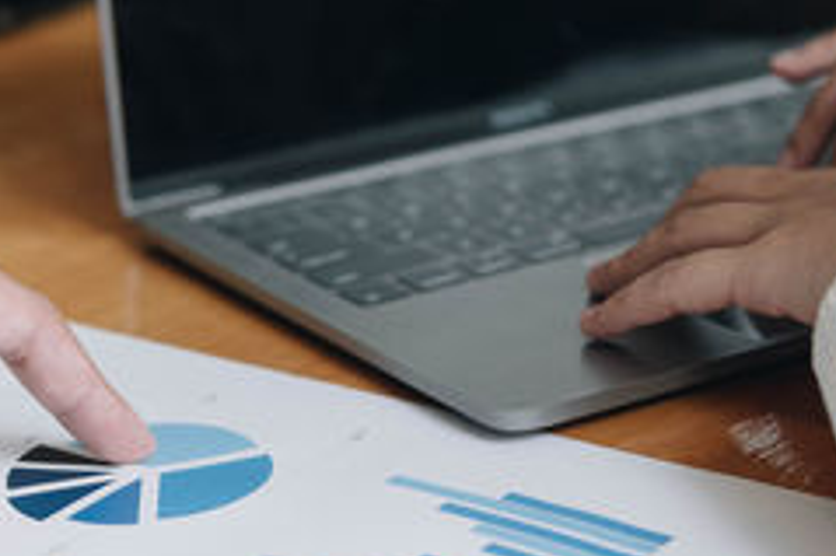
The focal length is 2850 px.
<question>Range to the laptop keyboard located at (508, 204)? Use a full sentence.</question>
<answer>The distance between the lens and the laptop keyboard located at (508, 204) is 45.9 inches.</answer>
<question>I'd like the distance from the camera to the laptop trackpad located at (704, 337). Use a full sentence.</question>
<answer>From the lens, the laptop trackpad located at (704, 337) is about 40.6 inches away.</answer>
